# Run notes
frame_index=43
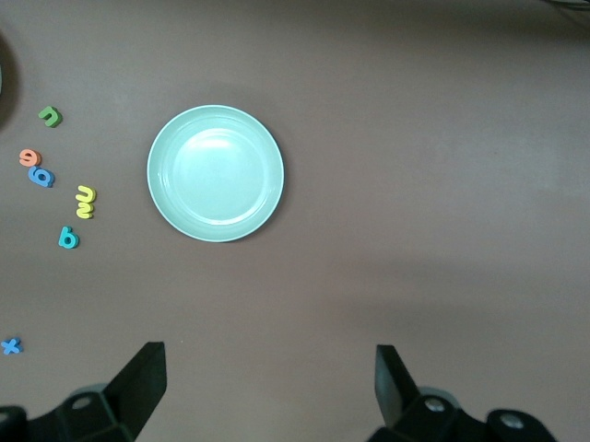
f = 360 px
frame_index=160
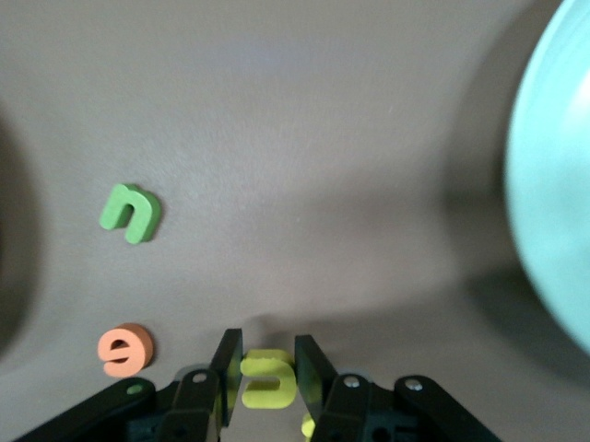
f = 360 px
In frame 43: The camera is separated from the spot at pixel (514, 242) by 56.8 cm.
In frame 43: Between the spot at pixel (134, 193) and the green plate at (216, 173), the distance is 13.4 cm.
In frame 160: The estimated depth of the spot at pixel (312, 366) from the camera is 12.6 cm.
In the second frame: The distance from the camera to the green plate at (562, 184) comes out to 14.7 cm.
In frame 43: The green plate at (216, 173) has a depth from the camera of 53.9 cm.
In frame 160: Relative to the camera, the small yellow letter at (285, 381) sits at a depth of 15.7 cm.
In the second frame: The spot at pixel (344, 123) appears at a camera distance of 16.2 cm.
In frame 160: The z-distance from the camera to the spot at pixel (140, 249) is 17.9 cm.
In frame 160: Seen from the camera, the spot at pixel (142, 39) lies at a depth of 16.9 cm.
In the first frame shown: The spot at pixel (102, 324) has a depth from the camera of 57.5 cm.
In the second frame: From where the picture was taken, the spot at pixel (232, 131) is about 16.8 cm away.
